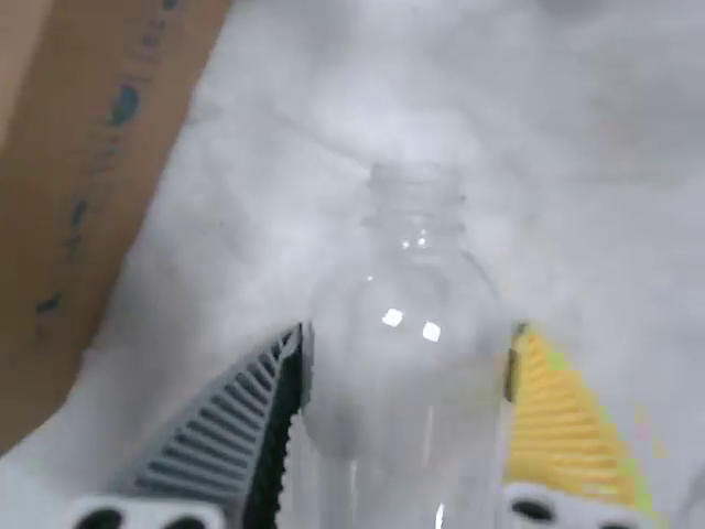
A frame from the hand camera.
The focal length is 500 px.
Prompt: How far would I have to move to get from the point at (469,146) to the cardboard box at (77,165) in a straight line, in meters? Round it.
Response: 0.09

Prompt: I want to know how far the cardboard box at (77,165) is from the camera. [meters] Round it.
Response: 0.10

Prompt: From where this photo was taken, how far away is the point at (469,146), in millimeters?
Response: 121

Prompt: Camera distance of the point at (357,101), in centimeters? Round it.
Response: 12

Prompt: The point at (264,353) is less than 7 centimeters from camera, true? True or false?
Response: False.

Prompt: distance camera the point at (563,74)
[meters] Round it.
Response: 0.11

